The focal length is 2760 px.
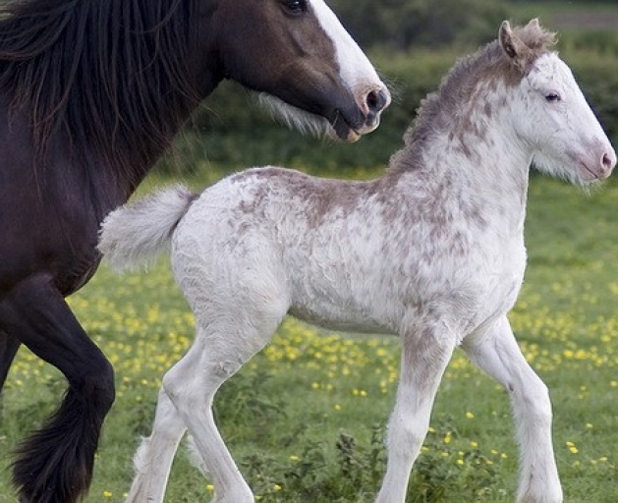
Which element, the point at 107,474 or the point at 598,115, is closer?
the point at 107,474

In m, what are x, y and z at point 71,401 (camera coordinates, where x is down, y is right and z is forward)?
(0.60, -0.95, 11.05)

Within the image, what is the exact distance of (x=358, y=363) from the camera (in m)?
20.2

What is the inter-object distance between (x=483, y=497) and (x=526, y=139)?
3449 mm

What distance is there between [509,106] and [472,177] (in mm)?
309

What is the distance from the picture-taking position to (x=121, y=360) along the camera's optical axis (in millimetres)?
20325

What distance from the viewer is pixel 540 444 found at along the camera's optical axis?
10.8 metres

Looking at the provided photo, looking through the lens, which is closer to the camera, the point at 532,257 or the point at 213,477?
the point at 213,477

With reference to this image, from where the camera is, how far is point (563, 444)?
52.1ft

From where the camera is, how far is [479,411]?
56.9 feet

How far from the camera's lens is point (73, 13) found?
38.3 feet

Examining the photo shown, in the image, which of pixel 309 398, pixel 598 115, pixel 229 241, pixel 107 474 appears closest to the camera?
pixel 229 241

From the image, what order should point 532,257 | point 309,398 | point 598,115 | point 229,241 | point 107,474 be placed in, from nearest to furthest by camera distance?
point 229,241
point 107,474
point 309,398
point 532,257
point 598,115

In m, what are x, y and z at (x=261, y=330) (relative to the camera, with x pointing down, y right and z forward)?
(0.30, -0.18, 10.59)

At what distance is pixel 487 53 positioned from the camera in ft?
35.5

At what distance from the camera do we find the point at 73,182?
442 inches

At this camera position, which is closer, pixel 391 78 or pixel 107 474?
pixel 391 78

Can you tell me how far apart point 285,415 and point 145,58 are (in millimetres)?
5230

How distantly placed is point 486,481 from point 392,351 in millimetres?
7412

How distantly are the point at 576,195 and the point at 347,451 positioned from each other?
90.0 feet

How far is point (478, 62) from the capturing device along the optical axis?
10.8 metres

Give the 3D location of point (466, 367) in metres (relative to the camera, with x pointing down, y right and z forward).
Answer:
(0.85, 1.15, 20.14)

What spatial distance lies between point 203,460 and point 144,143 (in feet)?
5.28
